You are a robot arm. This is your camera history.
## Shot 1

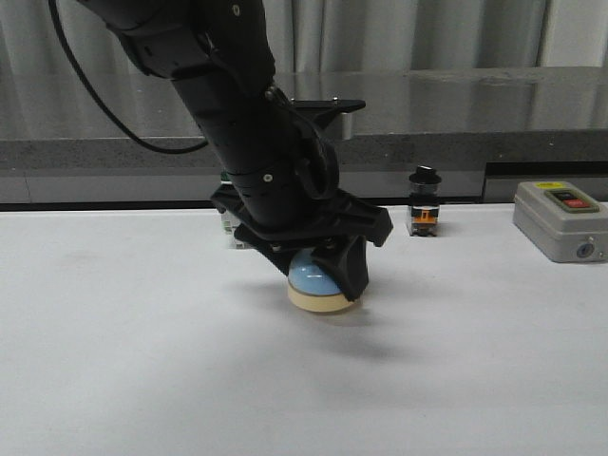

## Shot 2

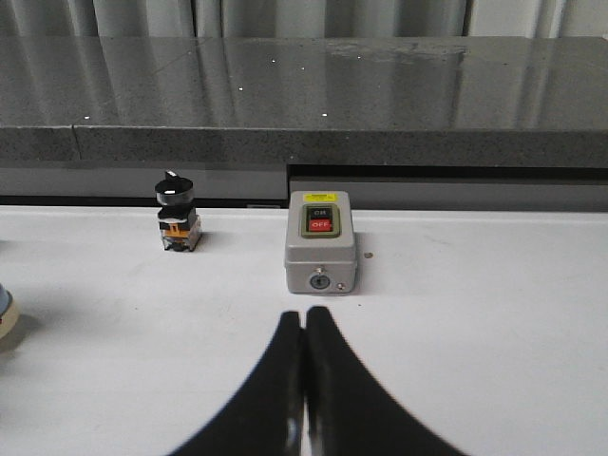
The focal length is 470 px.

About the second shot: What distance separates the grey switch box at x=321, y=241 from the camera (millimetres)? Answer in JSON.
{"value_mm": 376}
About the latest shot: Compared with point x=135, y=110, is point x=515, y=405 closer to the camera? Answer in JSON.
{"value": true}
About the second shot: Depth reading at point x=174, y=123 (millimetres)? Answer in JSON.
{"value_mm": 498}
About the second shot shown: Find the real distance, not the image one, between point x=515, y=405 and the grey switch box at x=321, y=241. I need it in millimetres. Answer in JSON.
{"value_mm": 173}
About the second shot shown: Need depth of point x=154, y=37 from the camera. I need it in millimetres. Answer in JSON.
{"value_mm": 1014}
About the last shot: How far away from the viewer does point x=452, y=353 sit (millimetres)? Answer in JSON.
{"value_mm": 334}
